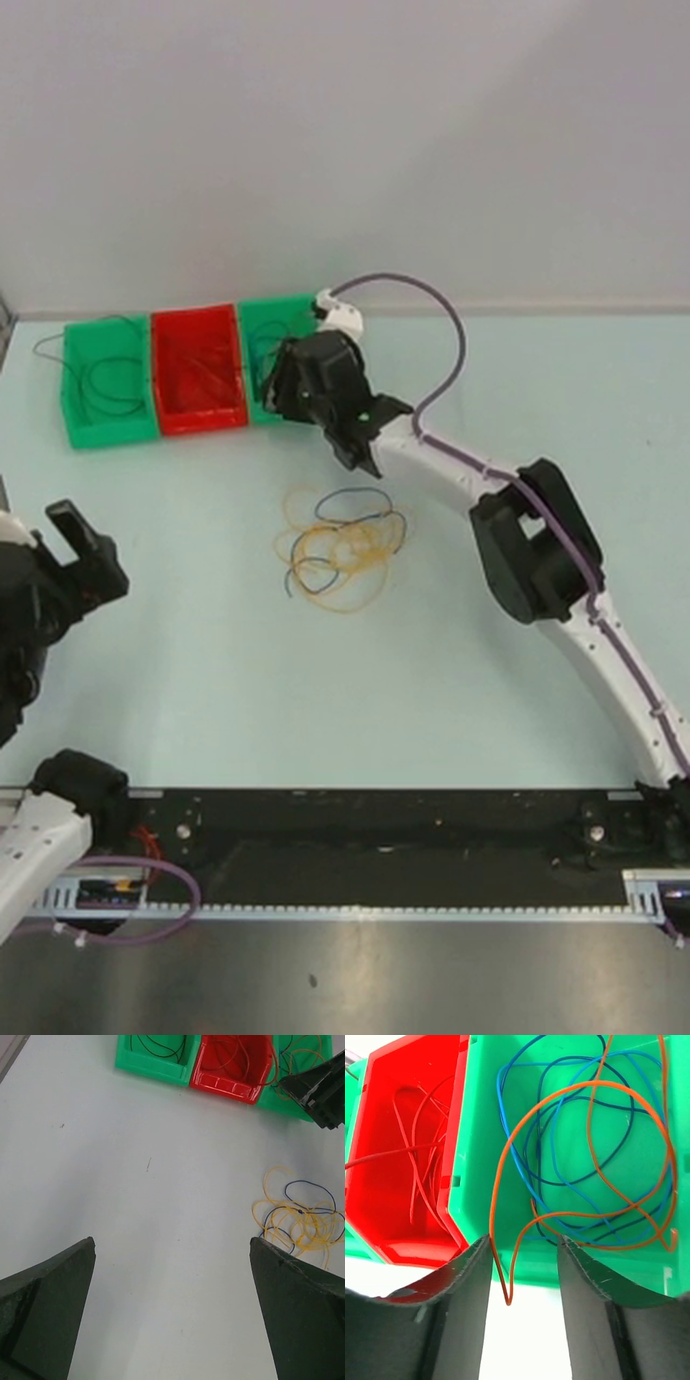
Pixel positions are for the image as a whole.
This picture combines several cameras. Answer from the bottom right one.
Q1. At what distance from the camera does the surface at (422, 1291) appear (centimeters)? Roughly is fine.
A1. About 8 cm.

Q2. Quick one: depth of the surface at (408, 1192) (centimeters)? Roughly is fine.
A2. It's roughly 27 cm from the lens.

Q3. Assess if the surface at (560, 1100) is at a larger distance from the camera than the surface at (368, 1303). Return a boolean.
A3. true

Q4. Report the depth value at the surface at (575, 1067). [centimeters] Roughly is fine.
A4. About 21 cm from the camera.

